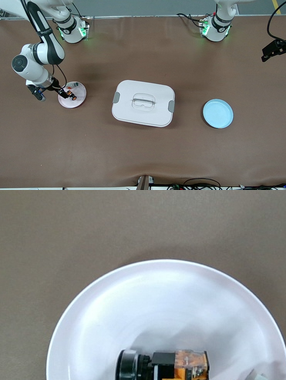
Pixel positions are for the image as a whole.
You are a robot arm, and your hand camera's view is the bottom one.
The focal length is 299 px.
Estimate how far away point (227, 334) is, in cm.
23.8
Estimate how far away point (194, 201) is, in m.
0.225
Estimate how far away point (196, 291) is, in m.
0.231
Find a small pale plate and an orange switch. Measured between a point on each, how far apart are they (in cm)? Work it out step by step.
Small pale plate: pixel (164, 304), depth ≈ 23.4 cm
Orange switch: pixel (164, 377), depth ≈ 20.9 cm
Gap across the image ≈ 5.1 cm
Depth gap = 23.4 − 20.9 = 2.5 cm
Straight-line distance = √(gap across the image² + depth gap²) = √(5.1² + 2.5²) = 5.7 cm
